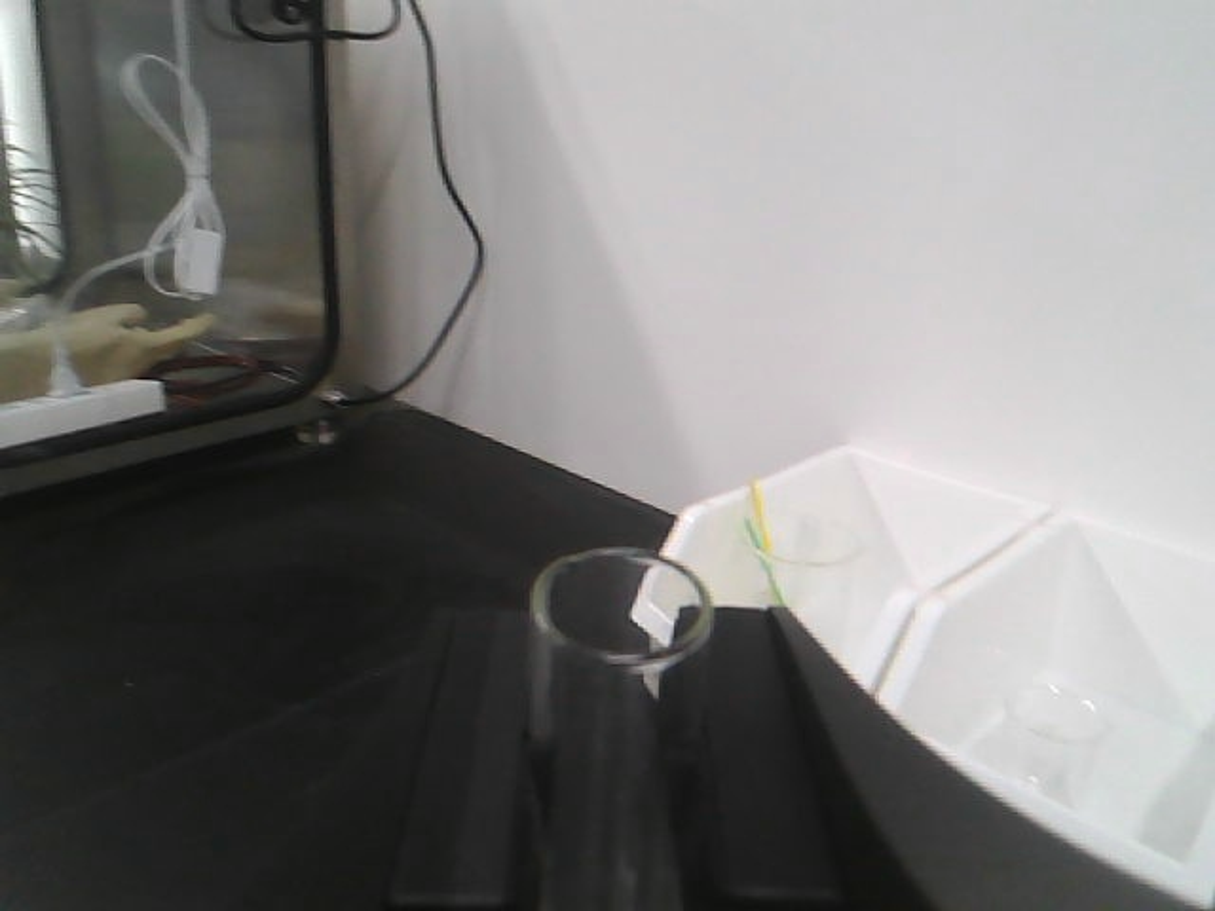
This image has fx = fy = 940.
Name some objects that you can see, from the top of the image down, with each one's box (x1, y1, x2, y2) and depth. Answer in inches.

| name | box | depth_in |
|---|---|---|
| white cable | [51, 0, 226, 395] | 33.7 |
| black metal frame | [0, 0, 342, 495] | 37.0 |
| white power strip | [0, 380, 165, 448] | 32.6 |
| white plastic bin | [663, 448, 1046, 687] | 27.2 |
| clear plastic cup | [748, 514, 864, 655] | 25.8 |
| white plastic bin | [879, 516, 1215, 907] | 23.6 |

